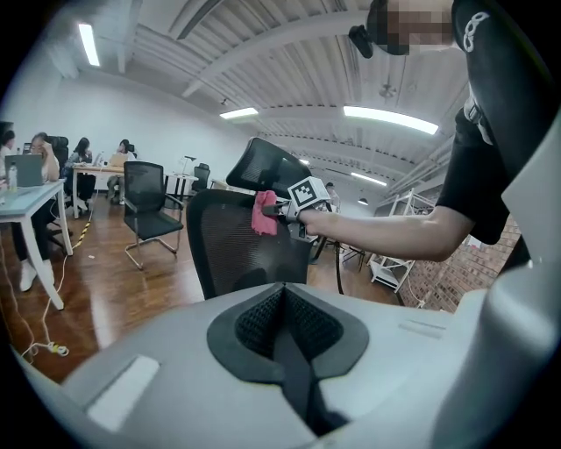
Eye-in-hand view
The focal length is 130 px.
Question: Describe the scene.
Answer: This is a fisheye view of a bright office with a brown floor, white ceiling and a brick wall on the right. A person in a black top holds a device with a black-and-white marker, gripping a pink cloth against a black mesh chair. Other people sit at desks on the left, and the camera's own gripper is at the bottom.

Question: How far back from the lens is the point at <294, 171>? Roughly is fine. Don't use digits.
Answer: Forty-five centimetres

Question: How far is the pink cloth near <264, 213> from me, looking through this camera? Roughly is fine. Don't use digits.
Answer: Forty centimetres

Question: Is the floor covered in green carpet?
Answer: No, it's a shiny brown floor.

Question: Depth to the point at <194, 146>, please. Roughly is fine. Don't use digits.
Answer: Two hundred eighty-one centimetres

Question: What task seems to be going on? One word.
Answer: Wiping

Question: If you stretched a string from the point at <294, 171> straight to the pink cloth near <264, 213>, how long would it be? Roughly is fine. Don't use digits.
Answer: Nineteen centimetres

